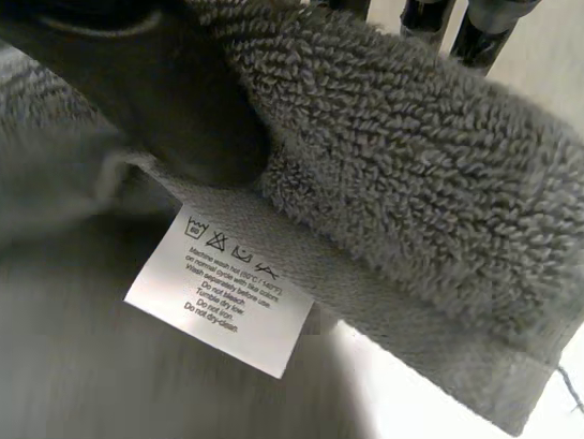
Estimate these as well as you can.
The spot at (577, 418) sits 12.1 in from the camera.
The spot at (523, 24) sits 19.2 in from the camera.
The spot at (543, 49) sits 18.9 in from the camera.
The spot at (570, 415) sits 12.1 in from the camera.
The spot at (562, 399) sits 12.6 in from the camera.
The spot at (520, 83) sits 19.7 in from the camera.
